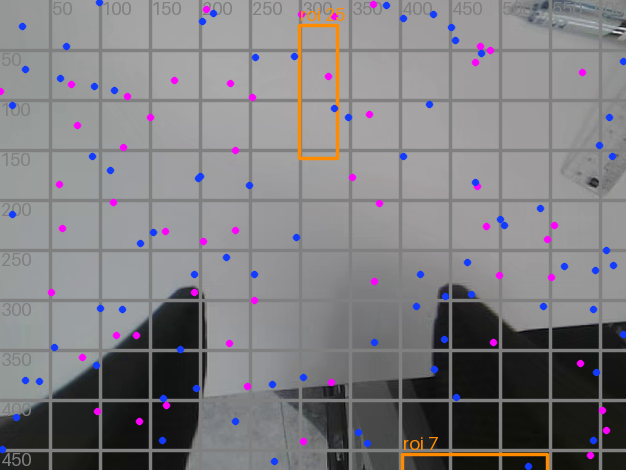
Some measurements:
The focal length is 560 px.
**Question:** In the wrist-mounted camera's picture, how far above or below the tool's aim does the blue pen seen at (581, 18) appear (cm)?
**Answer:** Up: 4.3 cm.

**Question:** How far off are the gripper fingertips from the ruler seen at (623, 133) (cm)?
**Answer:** 28.7 cm.

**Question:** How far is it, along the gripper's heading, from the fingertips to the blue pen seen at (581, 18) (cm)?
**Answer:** 23.6 cm.

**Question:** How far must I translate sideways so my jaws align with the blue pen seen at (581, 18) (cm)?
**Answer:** Right: 15.3 cm.

